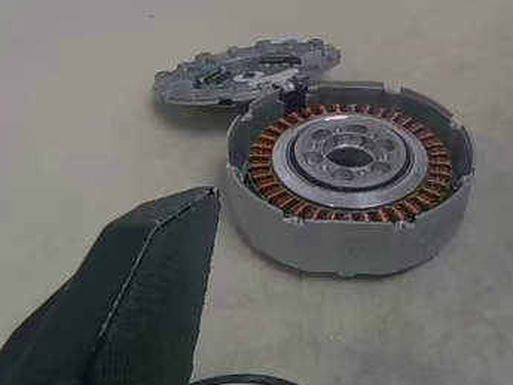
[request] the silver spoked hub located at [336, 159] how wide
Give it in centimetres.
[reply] I'd put it at 5.8cm.
